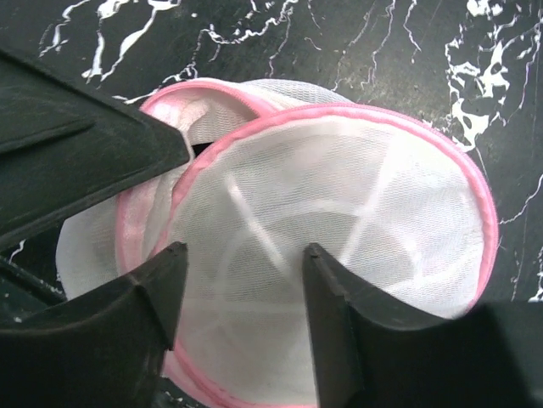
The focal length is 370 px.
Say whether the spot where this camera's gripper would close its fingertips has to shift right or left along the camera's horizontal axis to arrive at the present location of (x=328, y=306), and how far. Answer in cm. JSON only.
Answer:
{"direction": "right", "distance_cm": 2.7}

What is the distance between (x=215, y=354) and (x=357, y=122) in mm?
106

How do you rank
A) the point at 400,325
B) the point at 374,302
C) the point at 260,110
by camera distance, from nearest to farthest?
the point at 400,325, the point at 374,302, the point at 260,110

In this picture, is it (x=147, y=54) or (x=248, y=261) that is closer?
(x=248, y=261)

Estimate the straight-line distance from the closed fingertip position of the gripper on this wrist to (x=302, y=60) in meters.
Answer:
0.16

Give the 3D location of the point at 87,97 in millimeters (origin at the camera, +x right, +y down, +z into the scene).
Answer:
(-57, -33, 112)

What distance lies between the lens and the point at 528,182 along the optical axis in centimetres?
25.3

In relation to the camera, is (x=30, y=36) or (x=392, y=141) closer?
(x=392, y=141)

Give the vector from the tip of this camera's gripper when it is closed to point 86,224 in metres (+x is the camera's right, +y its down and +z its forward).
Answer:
(-0.075, -0.009, 0.020)

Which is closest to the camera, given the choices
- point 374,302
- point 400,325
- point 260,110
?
point 400,325

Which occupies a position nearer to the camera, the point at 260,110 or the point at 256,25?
the point at 260,110

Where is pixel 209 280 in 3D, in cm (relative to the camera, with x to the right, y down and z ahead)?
(-2.4, 3.0, 14.4)

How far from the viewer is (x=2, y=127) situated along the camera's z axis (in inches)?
3.85

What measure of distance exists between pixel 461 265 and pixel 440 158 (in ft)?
0.14

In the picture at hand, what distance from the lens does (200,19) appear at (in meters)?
0.25

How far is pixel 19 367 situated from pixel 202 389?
11.7cm

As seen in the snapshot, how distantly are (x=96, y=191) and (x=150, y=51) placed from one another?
17.0 centimetres

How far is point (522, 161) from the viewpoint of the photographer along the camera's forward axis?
25.4 centimetres

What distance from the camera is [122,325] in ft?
0.26

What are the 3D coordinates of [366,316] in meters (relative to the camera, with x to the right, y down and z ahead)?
(0.019, 0.022, 0.072)

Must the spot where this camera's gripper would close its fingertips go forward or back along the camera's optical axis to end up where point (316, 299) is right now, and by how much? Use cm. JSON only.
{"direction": "back", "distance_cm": 3.1}

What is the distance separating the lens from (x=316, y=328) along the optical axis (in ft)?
0.38

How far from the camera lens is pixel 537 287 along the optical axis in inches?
9.85

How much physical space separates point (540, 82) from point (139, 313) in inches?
11.65

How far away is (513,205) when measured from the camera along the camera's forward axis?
0.25m

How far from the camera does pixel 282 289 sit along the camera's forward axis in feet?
0.47

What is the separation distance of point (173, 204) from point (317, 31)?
0.18 m
